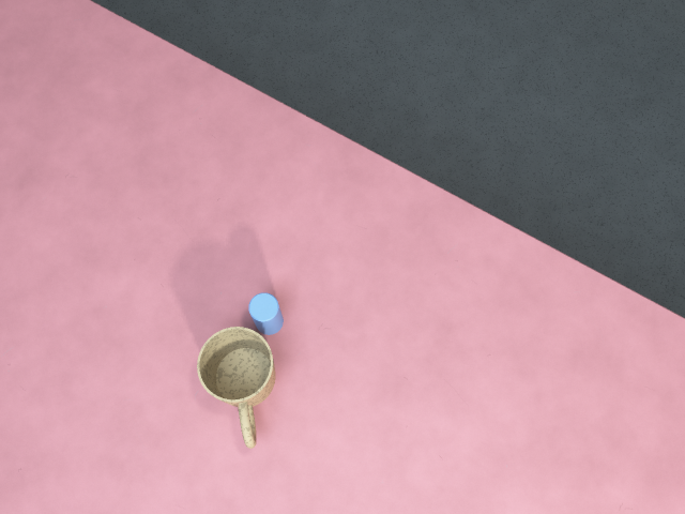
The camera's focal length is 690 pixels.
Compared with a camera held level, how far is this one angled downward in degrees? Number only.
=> 70
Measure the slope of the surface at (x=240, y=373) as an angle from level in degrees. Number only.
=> 0
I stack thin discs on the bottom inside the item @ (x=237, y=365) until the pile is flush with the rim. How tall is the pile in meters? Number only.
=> 0.07
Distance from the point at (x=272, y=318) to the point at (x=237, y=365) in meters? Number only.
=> 0.08
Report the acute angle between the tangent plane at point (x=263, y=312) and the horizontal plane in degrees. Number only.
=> 0
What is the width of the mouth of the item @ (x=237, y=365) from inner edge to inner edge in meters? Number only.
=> 0.07
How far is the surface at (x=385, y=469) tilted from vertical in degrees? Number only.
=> 90
